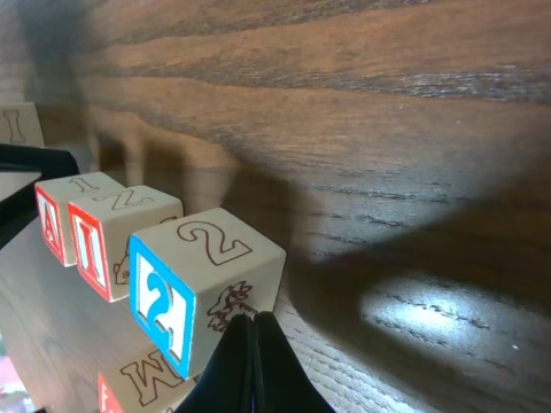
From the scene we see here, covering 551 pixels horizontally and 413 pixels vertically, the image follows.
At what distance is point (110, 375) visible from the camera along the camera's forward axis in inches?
5.77

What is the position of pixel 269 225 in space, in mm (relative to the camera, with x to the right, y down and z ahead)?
(-2, 5, 102)

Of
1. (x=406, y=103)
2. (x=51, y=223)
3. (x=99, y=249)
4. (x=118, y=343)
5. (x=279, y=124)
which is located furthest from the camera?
(x=118, y=343)

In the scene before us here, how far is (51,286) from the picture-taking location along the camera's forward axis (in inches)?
12.19

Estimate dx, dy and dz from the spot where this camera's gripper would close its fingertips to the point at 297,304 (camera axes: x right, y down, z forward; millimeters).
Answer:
(13, -8, 7)

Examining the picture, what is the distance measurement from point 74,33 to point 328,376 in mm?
175

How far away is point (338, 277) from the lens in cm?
9.0

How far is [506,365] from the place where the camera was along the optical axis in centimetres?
6.9

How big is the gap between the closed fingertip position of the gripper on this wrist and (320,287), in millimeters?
23

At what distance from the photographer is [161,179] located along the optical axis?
13.7 cm

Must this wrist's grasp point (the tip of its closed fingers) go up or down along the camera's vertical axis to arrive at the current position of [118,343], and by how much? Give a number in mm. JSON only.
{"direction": "down", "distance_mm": 48}

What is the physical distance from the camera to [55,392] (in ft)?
1.38

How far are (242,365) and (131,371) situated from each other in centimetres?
10.7

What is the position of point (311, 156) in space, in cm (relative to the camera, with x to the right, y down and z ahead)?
(0.8, -1.2, 8.7)

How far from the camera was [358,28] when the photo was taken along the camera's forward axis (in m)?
0.07

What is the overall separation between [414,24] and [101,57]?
0.13 meters

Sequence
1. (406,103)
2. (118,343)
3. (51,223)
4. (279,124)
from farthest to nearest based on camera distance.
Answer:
(118,343)
(51,223)
(279,124)
(406,103)

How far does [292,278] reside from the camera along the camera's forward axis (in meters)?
0.10

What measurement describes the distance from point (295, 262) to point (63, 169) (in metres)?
0.14

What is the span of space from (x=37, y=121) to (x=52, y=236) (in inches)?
4.66

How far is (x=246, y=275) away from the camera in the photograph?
0.09 metres

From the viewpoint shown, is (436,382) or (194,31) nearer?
(436,382)

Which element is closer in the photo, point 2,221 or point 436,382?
point 436,382

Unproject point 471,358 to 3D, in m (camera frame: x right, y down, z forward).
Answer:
(0.037, 0.029, 0.072)

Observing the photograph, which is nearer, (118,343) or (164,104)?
(164,104)

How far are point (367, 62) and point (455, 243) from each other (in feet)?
0.12

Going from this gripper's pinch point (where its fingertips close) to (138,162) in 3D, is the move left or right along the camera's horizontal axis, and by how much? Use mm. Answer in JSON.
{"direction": "left", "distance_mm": 48}
